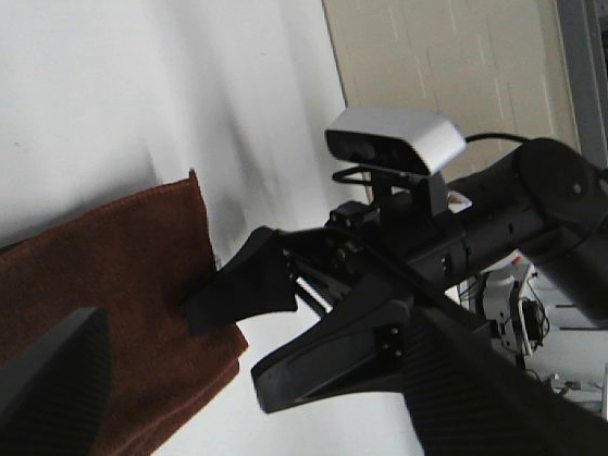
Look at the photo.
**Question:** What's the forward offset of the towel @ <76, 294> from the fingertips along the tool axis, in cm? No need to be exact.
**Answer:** 13 centimetres

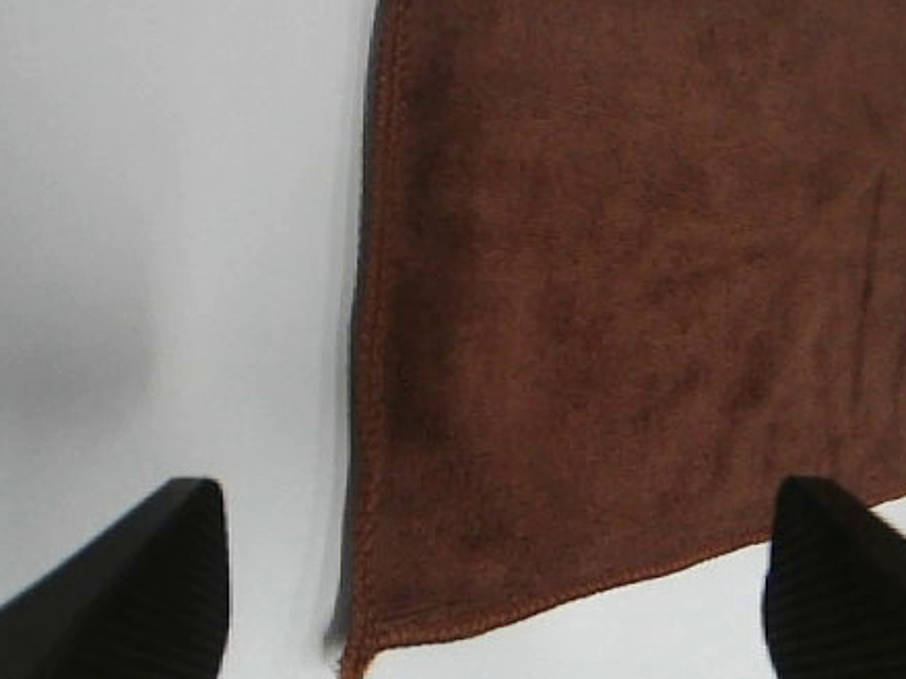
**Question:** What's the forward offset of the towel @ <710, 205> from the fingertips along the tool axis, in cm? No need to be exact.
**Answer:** 14 centimetres

